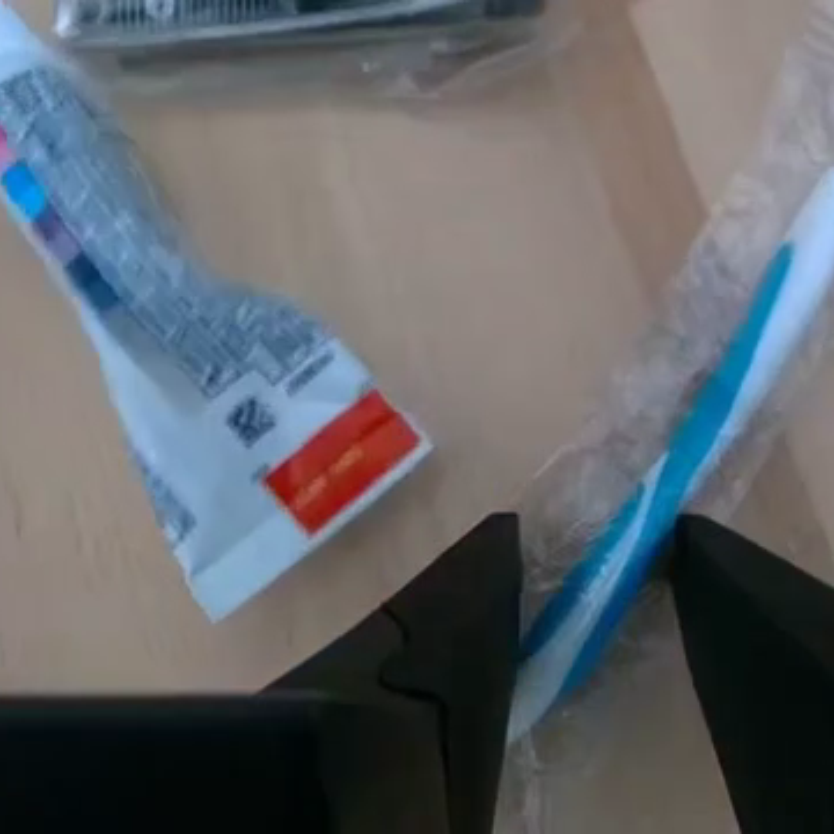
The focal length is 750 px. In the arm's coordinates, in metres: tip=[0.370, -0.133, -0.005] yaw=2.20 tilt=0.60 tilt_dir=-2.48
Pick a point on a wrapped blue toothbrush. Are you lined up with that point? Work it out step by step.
Wrapped blue toothbrush: pixel (700, 464)
Where the gripper would land, going straight down: (601, 554)
Gap right in the image: about 0.015 m
Gap up in the image: about 0.012 m
Image right, in the arm's axes = (cos(yaw), sin(yaw)) = (cos(2.20), sin(2.20)) = (-0.589, 0.808)
Image up, in the arm's axes = (-sin(yaw), cos(yaw)) = (-0.808, -0.589)
Move = gap right * image right + gap up * image up = 0.015 * (-0.589, 0.808) + 0.012 * (-0.808, -0.589) = (-0.019, 0.005) m
Goal = tip + move = (0.370, -0.133) + (-0.019, 0.005) = (0.351, -0.128) m
Length of the move = sqrt((-0.019)^2 + 0.005^2) = 0.01965 m
Lined up (within 0.02 m)? 0.01965 < 0.02, so yes
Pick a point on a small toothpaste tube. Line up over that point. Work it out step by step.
Small toothpaste tube: pixel (156, 348)
Where the gripper would land, going straight down: (601, 554)
Gap right in the image: about -0.057 m
Gap up in the image: about 0.025 m
Image right, in the arm's axes = (cos(yaw), sin(yaw)) = (cos(2.20), sin(2.20)) = (-0.589, 0.808)
Image up, in the arm's axes = (-sin(yaw), cos(yaw)) = (-0.808, -0.589)
Move = gap right * image right + gap up * image up = -0.057 * (-0.589, 0.808) + 0.025 * (-0.808, -0.589) = (0.013, -0.061) m
Goal = tip + move = (0.370, -0.133) + (0.013, -0.061) = (0.383, -0.194) m
Length of the move = sqrt(0.013^2 + (-0.061)^2) = 0.062 m
Lined up already (within 0.02 m)? 0.062 >= 0.02, so no
